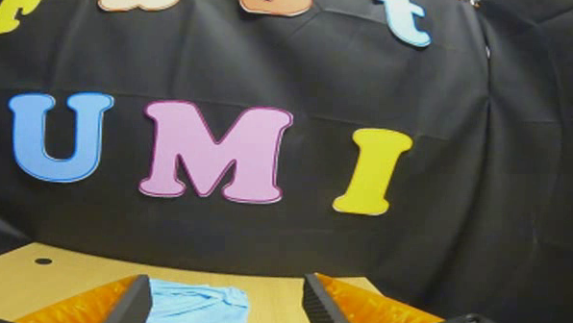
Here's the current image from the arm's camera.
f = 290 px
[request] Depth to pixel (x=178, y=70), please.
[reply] The camera is 71 cm from pixel (x=178, y=70).
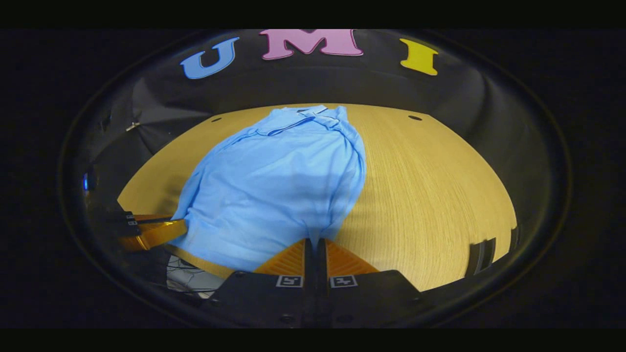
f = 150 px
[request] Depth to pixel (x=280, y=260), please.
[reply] The camera is 10 cm from pixel (x=280, y=260).
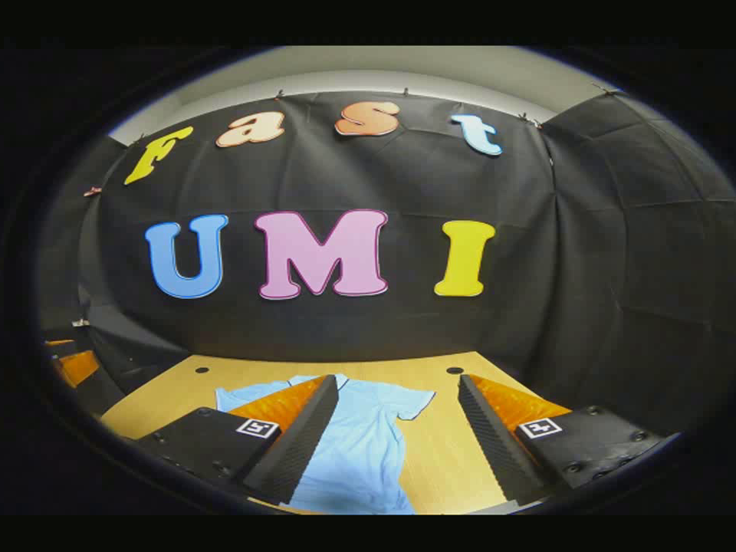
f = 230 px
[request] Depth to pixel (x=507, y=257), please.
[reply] The camera is 70 cm from pixel (x=507, y=257).
